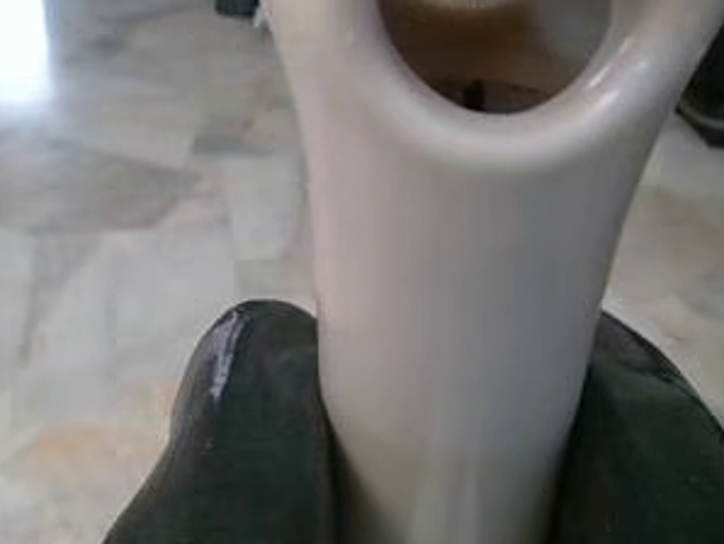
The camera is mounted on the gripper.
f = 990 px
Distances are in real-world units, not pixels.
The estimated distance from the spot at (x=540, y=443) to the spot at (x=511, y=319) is 14mm.
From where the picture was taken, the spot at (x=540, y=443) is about 75mm away.
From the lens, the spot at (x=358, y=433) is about 75mm away.
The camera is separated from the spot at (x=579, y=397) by 80mm.
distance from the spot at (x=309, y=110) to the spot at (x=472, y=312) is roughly 17mm
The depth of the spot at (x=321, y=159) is 65mm.
